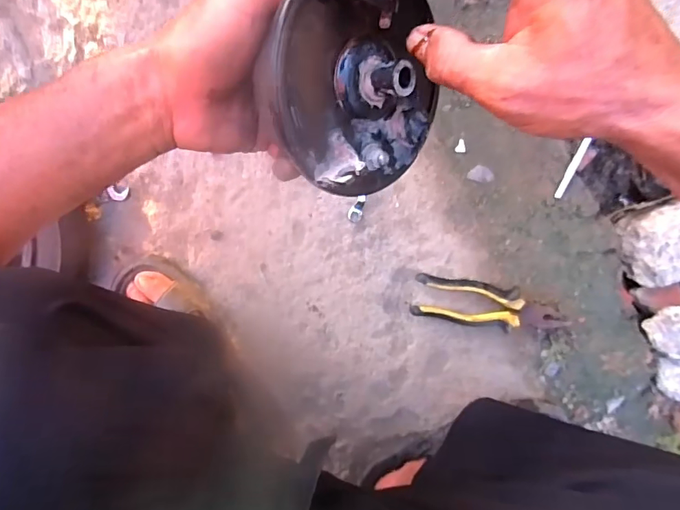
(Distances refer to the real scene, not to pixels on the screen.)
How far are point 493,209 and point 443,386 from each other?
0.797ft

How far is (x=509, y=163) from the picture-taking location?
0.580 meters

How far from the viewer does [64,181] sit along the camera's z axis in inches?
9.17

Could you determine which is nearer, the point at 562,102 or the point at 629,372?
the point at 562,102

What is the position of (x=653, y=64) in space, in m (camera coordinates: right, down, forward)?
(0.131, -0.081, 0.202)

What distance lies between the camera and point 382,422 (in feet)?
2.072

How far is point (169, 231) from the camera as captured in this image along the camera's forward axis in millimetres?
561

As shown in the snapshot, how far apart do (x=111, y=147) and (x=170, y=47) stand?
65 millimetres

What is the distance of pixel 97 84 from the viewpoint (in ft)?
0.723

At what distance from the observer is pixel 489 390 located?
0.636 m

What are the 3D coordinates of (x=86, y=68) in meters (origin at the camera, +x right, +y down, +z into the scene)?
(-0.132, -0.097, 0.220)

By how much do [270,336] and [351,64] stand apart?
0.421m

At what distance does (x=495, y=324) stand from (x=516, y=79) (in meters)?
0.441

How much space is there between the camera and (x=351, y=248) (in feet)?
1.900

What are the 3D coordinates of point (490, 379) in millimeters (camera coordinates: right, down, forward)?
(196, 164, 634)

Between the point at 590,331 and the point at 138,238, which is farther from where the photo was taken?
the point at 590,331

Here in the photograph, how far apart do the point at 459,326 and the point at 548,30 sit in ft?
1.485

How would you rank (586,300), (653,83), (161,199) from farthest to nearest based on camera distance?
1. (586,300)
2. (161,199)
3. (653,83)

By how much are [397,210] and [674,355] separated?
0.398 metres

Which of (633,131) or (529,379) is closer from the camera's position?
(633,131)

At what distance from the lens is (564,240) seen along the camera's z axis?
0.601 m

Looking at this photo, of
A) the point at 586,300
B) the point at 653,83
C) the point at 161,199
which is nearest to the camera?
the point at 653,83

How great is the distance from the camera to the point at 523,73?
207 mm
